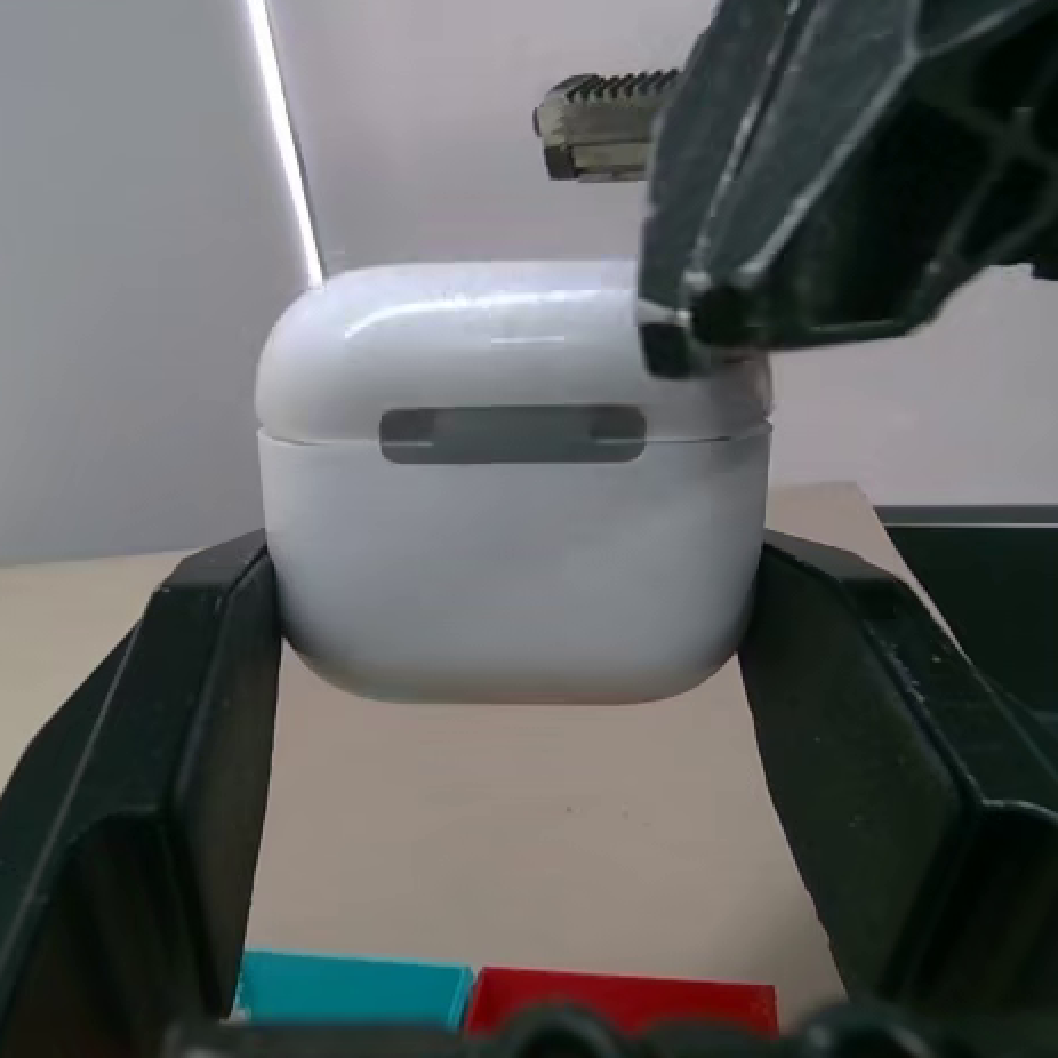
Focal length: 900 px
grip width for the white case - 4.6 centimeters
